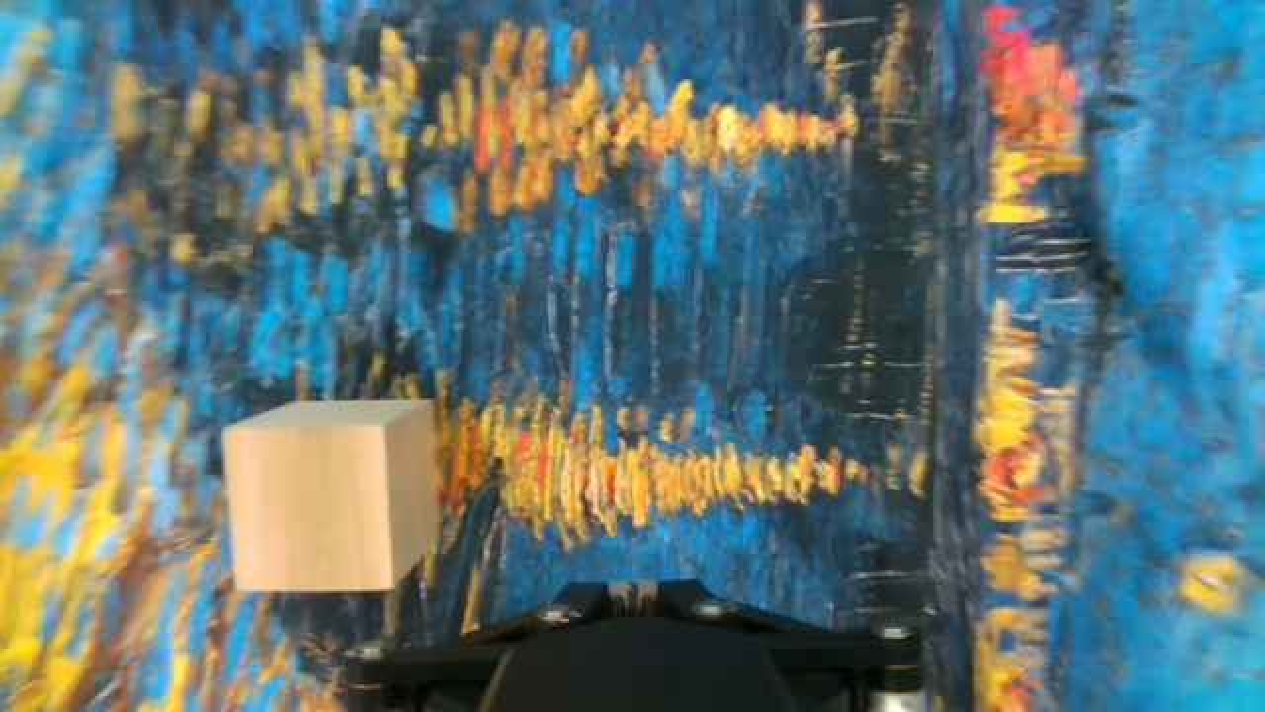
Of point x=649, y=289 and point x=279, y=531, point x=649, y=289 is lower.
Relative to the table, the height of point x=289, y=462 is 0.06 metres.
